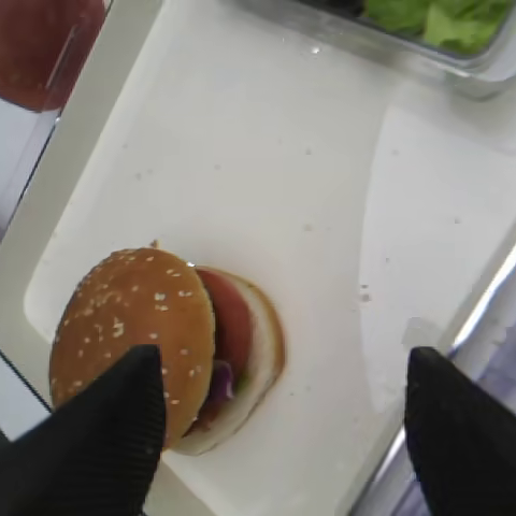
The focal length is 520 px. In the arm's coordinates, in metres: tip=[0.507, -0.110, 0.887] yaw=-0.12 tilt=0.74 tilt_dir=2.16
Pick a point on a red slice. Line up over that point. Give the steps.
Red slice: pixel (30, 45)
Going straight down, the gripper lands at: (424, 360)
Error right in the picture: about -0.192 m
Error up in the picture: about 0.165 m
Picture right, in the arm's axes = (cos(yaw), sin(yaw)) = (cos(-0.12), sin(-0.12)) = (0.993, -0.120)
Picture up, in the arm's axes = (-sin(yaw), cos(yaw)) = (0.120, 0.993)
Move = error right * picture right + error up * picture up = -0.192 * (0.993, -0.120) + 0.165 * (0.120, 0.993) = (-0.171, 0.187) m
New position = tip + move = (0.507, -0.110) + (-0.171, 0.187) = (0.336, 0.077) m
Distance to move = sqrt((-0.171)^2 + 0.187^2) = 0.253 m
Already lined up (within 0.02 m)? 0.253 >= 0.02, so no
